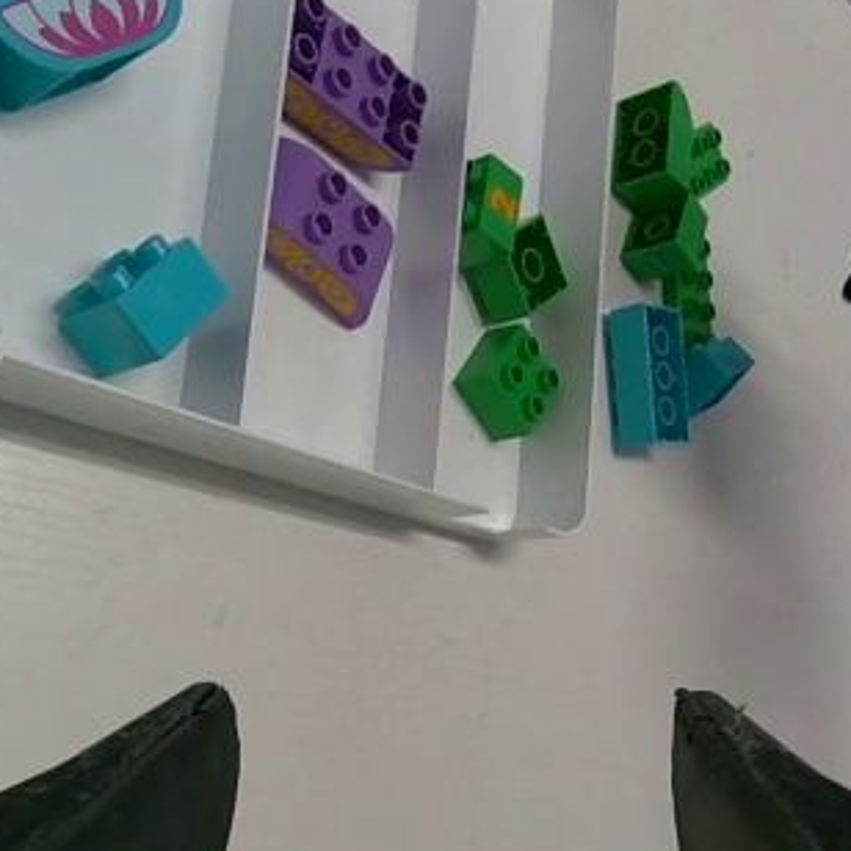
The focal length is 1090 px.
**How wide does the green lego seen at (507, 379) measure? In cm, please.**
3.7 centimeters

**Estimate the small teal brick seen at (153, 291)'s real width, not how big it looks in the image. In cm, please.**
2.8 centimeters

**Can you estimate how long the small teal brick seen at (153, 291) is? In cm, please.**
4.2 centimeters

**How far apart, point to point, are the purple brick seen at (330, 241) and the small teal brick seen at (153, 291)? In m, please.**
0.079 meters

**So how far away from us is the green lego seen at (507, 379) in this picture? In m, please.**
0.411 meters

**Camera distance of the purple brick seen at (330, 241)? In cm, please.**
34.7 centimeters

